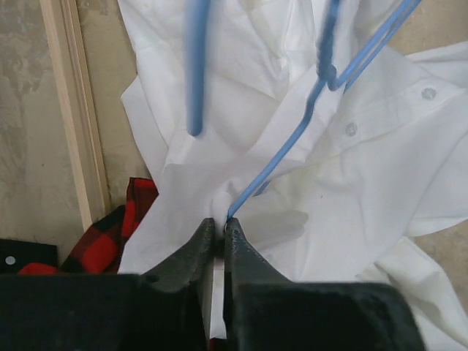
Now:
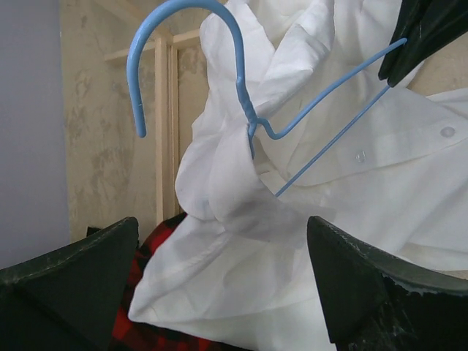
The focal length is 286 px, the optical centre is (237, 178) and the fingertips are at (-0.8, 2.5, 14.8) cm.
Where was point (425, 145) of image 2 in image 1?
[409, 109]
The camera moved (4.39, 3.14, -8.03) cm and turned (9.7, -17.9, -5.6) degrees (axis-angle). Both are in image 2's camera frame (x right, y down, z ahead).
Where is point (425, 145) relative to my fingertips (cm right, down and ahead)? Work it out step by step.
Match in image 1: (409, 109)
Lens distortion: small
With the camera's turn undone = (409, 109) rotated by (-9.7, 17.9, 5.6) degrees = (563, 173)
Parallax in x = 563 − 425 = 138 px
Pixels from centre = 563 − 237 = 326 px
Depth = (focal length × move right − pixels from centre × move ahead) ÷ parallax = (286 × 4.39 − 326 × (-8.03)) ÷ 138 = (1255.54 − (-2617.78)) ÷ 138 = 3873.32 ÷ 138 = 28.1 cm
Right of the camera ≈ 18.8 cm
Down from the camera ≈ -3.3 cm
Offset = (right, down, depth) − fingertips = (18.8, -3.3, 28.1) − (-0.8, 2.5, 14.8) = (19.6, -5.8, 13.3) cm
If I closed now, would that point be between the fingertips? no
